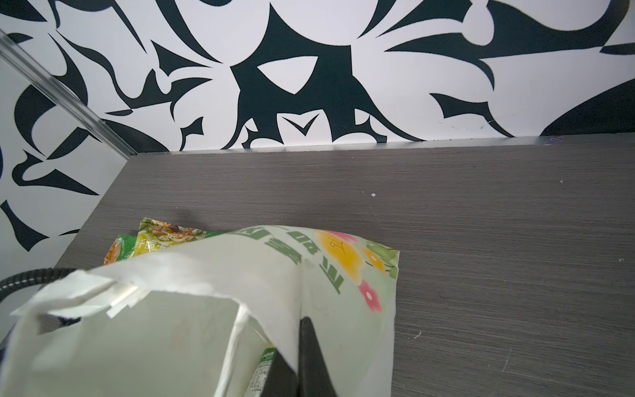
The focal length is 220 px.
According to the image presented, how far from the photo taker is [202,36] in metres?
0.395

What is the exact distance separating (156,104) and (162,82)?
73 millimetres

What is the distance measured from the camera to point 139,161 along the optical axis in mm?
657

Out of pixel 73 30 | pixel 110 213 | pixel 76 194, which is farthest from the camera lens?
pixel 76 194

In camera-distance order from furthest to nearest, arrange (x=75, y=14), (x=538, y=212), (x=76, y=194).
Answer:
(x=76, y=194), (x=75, y=14), (x=538, y=212)

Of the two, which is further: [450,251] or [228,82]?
[228,82]

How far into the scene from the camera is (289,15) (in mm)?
343

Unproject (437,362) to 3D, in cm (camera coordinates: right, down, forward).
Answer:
(16.4, 18.4, 26.9)

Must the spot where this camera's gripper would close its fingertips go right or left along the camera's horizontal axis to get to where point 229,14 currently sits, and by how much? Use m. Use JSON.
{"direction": "left", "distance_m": 0.118}

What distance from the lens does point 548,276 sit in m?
0.285

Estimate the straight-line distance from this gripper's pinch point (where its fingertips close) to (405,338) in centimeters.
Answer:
26.4

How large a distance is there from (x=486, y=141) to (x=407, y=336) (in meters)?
0.366

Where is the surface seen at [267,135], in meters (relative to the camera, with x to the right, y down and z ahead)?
(-0.088, -0.150, 0.547)

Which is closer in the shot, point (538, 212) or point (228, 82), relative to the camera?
point (538, 212)

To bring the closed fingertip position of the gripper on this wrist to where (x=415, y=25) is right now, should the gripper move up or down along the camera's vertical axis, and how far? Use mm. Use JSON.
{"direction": "up", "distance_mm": 289}

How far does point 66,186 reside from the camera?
591 millimetres

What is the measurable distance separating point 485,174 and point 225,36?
0.499m

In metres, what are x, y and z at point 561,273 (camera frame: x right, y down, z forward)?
(0.331, 0.086, 0.284)

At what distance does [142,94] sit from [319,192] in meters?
0.479

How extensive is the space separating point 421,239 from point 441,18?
298mm

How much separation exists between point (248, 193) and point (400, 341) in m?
0.368

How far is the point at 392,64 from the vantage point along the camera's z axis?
1.205 ft

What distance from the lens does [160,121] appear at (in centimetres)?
58.8

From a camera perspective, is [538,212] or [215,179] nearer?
[538,212]

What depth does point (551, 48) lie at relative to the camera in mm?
310

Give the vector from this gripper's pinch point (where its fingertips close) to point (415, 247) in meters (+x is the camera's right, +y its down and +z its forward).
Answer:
(0.174, 0.017, 0.249)

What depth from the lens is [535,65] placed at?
0.328 meters
